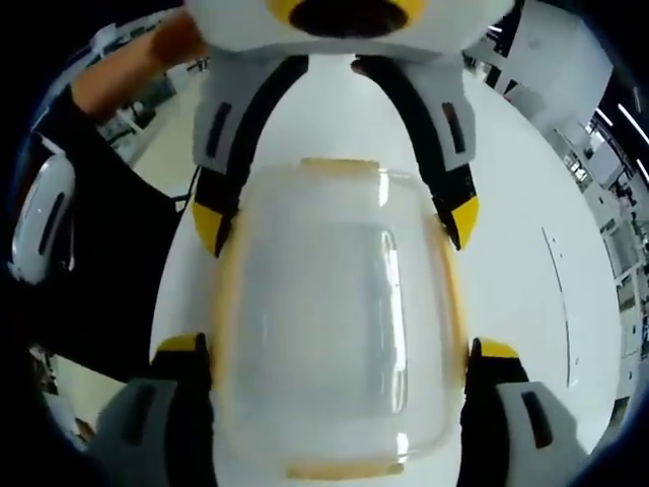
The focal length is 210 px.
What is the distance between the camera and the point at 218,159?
0.084 metres

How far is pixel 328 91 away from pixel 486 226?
16.43 inches

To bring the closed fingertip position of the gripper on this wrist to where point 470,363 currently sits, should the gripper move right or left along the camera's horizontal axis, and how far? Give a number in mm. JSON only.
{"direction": "right", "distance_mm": 54}

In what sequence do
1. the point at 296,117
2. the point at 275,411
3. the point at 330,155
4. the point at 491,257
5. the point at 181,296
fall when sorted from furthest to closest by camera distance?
the point at 296,117 > the point at 330,155 > the point at 491,257 > the point at 181,296 > the point at 275,411

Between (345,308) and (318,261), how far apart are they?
0.169ft

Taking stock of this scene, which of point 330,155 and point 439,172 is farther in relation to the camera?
point 330,155

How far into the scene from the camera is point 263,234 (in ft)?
0.693

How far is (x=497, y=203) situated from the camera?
26.5 centimetres

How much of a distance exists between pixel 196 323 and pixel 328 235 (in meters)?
0.159

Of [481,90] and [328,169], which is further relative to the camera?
[481,90]

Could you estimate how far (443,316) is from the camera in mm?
182

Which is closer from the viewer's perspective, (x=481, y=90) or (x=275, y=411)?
(x=275, y=411)

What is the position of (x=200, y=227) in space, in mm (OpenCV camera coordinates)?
(-82, -11, 111)

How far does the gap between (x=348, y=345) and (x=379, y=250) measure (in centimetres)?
9.7

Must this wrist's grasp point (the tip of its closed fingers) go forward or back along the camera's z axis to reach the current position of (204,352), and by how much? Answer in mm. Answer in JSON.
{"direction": "back", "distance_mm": 49}

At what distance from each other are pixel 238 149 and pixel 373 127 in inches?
11.88

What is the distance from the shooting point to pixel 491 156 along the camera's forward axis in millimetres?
331

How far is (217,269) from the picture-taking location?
190 millimetres

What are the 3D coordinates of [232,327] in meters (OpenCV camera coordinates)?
(-0.092, 0.072, 0.165)

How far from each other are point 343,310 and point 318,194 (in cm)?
13.3

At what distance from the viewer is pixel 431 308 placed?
0.185 m

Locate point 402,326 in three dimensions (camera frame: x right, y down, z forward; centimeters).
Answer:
(6.0, 7.2, 17.7)

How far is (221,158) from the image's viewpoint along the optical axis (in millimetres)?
84

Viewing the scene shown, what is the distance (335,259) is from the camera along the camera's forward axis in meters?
0.204

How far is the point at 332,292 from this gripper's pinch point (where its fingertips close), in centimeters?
6.4

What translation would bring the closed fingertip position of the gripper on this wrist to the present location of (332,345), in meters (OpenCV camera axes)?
(-0.014, 0.028, 0.038)

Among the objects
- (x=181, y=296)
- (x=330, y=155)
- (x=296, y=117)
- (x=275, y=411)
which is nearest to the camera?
(x=275, y=411)
